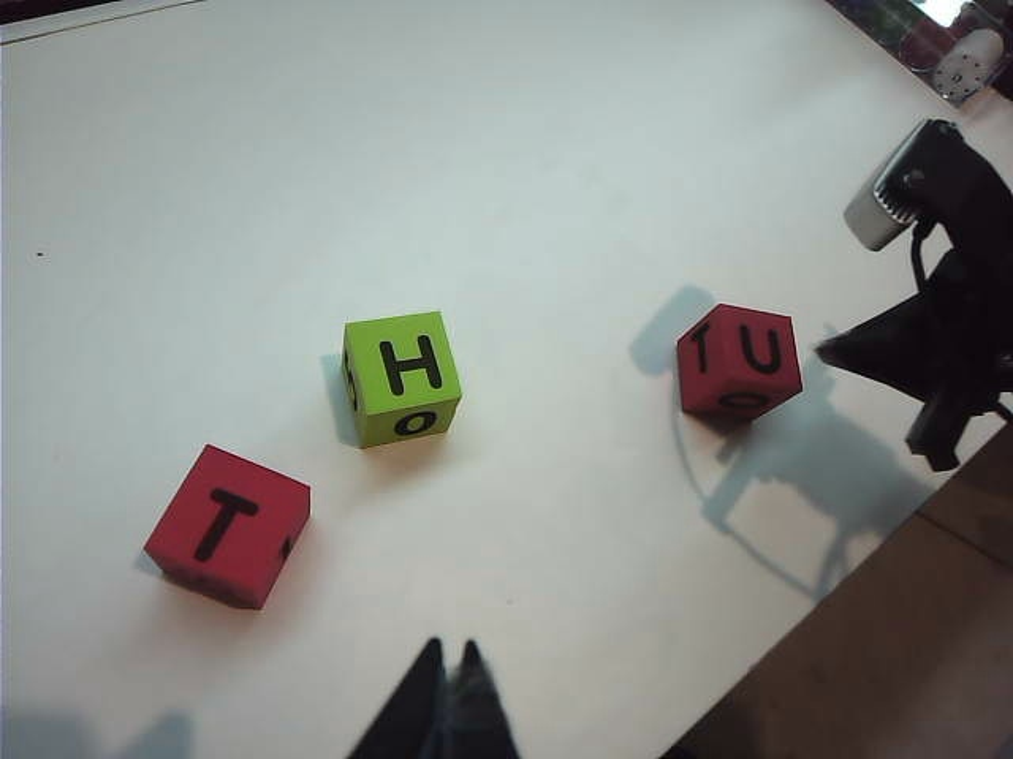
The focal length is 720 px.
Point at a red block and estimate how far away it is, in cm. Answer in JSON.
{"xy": [223, 538], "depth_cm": 30.8}
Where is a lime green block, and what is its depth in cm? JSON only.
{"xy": [402, 383], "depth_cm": 35.8}
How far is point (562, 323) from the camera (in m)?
0.46
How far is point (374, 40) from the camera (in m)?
0.52
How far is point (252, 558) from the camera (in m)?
0.31
